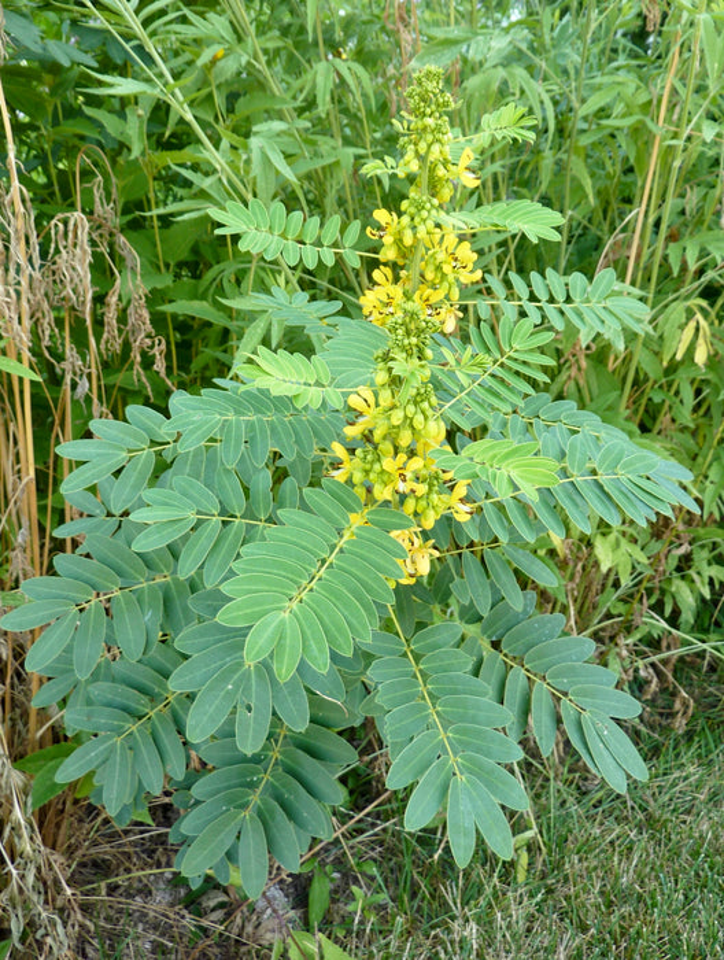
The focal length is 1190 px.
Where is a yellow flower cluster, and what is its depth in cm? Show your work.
Position in the image: (410, 331)
Edges: (402, 582), (431, 67)
Size in the image = √((431 − 402)² + (582 − 67)²) = 516 px
Physical size ≈ 29.6 cm
Distance from the camera = focal length × physical size ÷ size in the image = 1190 × 29.6 ÷ 516 = 68.3 cm
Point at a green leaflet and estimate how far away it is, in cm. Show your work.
Position in the image: (461, 822)
Edges: (458, 776), (462, 868)
Size in the image = √((462 − 458)² + (868 − 776)²) = 92 px
Physical size ≈ 4.6 cm
Distance from the camera = focal length × physical size ÷ size in the image = 1190 × 4.6 ÷ 92 = 59.5 cm
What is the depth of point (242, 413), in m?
0.700
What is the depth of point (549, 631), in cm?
72.7
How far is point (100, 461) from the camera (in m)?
0.702
